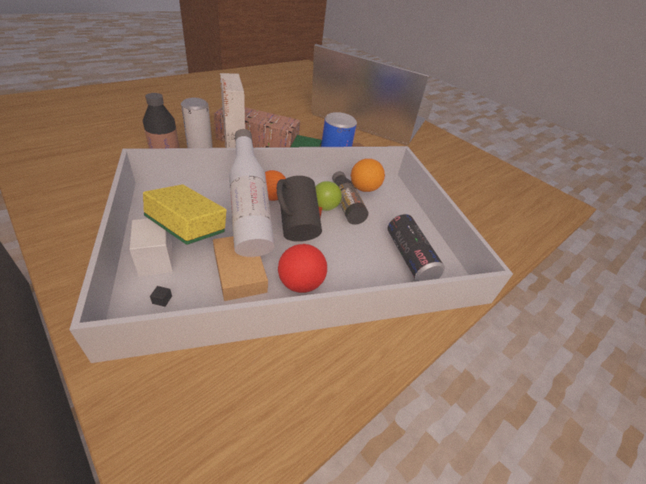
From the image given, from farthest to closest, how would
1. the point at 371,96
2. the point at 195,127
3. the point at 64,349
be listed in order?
the point at 371,96 > the point at 195,127 > the point at 64,349

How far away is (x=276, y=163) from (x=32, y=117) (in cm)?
62.3

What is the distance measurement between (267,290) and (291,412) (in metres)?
0.184

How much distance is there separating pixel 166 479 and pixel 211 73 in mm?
1196

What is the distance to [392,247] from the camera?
666mm

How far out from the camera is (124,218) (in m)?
0.612

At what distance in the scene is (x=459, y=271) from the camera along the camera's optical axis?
25.24 inches

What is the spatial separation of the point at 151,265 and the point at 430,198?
54.1cm

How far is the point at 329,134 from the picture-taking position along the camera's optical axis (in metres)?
0.799

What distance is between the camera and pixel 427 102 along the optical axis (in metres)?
2.174

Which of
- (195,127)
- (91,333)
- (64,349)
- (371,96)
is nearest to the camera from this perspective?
(91,333)

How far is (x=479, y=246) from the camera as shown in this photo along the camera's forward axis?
60.5 cm

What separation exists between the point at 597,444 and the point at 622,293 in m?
0.835

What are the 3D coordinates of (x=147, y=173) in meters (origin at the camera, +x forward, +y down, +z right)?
(0.703, -0.136, -0.351)

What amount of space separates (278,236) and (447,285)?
0.305m

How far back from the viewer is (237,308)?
17.24 inches

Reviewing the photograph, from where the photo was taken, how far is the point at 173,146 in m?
0.716

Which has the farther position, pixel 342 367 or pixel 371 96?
pixel 371 96

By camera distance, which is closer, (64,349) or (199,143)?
(64,349)

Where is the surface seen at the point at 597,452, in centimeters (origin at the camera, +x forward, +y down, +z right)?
(108.0, 64.6, 84.2)

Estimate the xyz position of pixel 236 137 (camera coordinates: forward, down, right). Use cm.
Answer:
(62.1, -18.5, -15.3)

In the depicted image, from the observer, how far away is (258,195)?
0.549m

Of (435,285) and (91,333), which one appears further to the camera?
(435,285)
